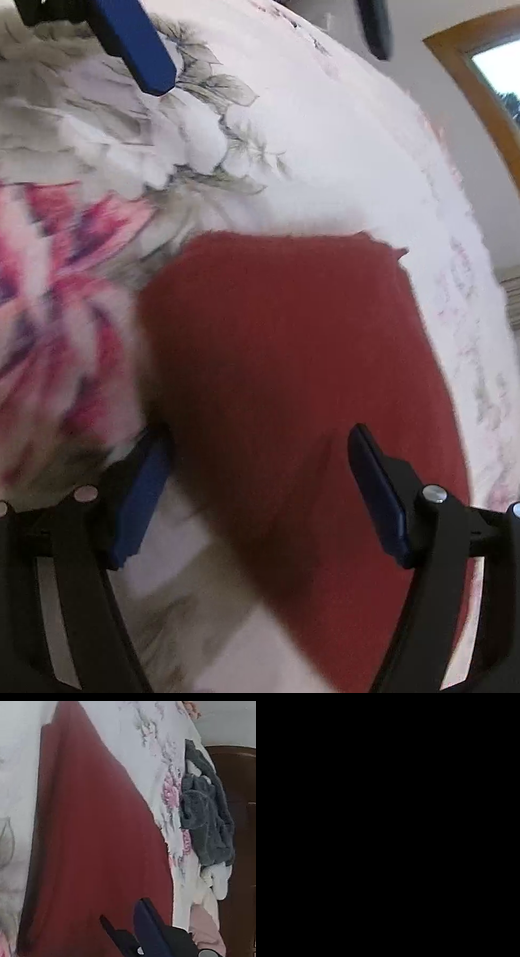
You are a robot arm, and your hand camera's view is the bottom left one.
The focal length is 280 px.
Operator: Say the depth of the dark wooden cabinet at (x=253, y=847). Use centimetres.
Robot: The camera is 152.5 centimetres from the dark wooden cabinet at (x=253, y=847).
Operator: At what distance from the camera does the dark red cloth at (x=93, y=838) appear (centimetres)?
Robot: That's 28.6 centimetres.
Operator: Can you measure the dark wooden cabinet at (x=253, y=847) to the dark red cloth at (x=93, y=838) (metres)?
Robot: The distance is about 1.474 metres.
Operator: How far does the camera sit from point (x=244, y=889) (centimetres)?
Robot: Around 142.7 centimetres.
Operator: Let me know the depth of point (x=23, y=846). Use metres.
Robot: The camera is 0.182 metres from point (x=23, y=846).
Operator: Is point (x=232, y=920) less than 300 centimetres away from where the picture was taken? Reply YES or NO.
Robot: YES.
